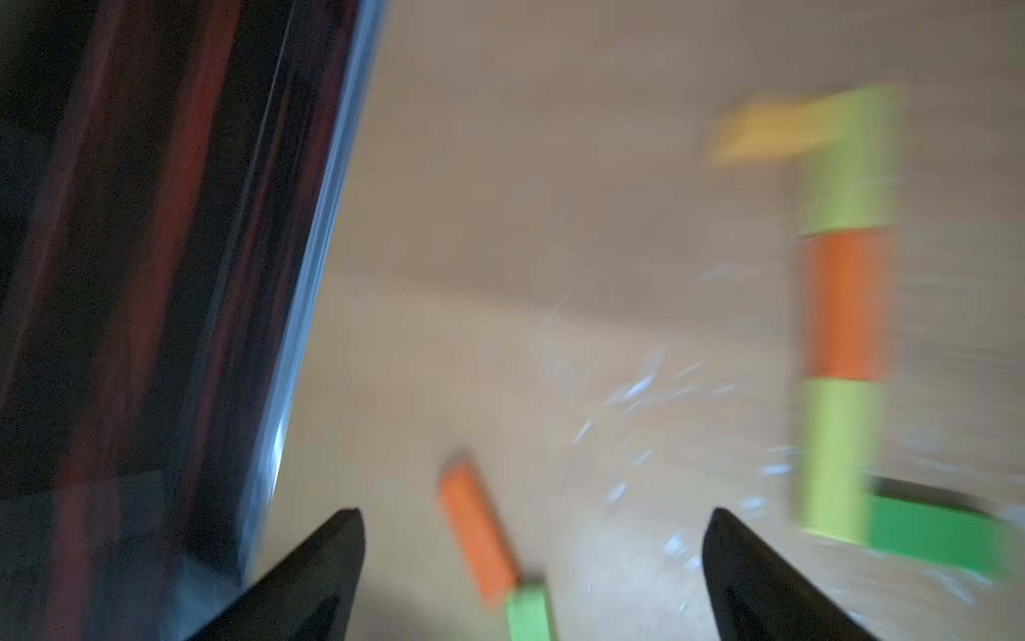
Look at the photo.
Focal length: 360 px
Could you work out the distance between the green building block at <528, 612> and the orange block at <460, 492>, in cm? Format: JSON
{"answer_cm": 9}
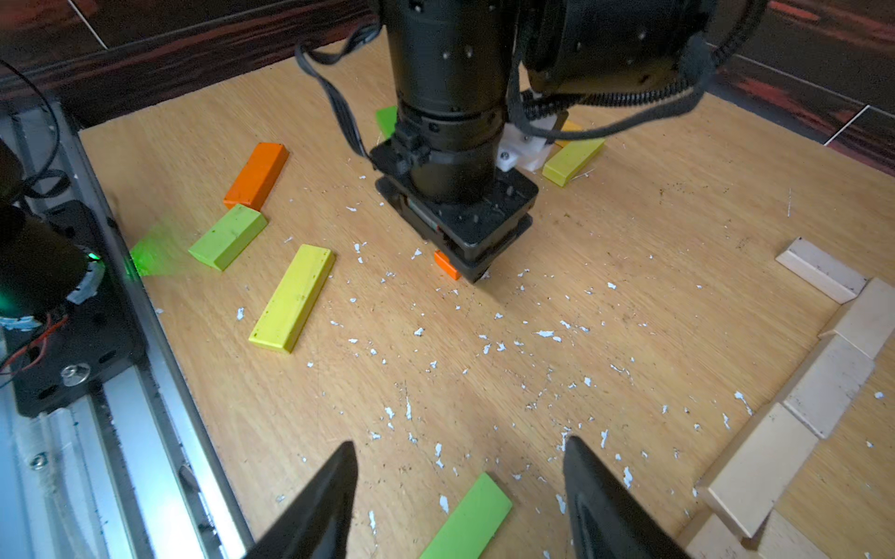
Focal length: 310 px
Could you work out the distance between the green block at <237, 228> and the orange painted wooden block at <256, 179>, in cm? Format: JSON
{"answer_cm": 6}
